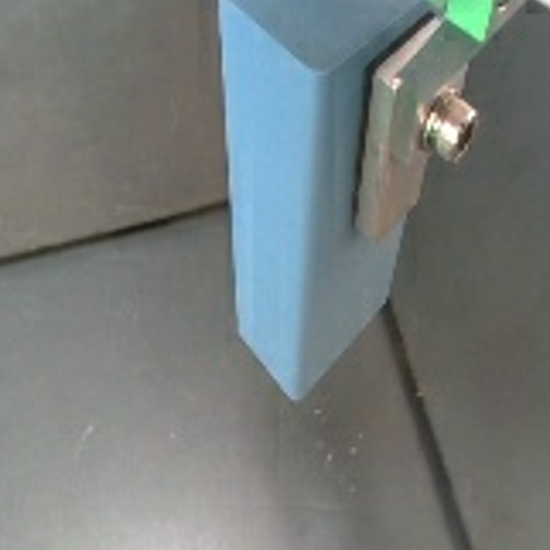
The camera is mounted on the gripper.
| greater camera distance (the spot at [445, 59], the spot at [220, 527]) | The spot at [220, 527]. |
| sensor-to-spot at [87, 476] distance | 10.9 inches. |
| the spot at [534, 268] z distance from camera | 9.9 inches. |
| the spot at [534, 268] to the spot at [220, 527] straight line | 7.1 inches. |
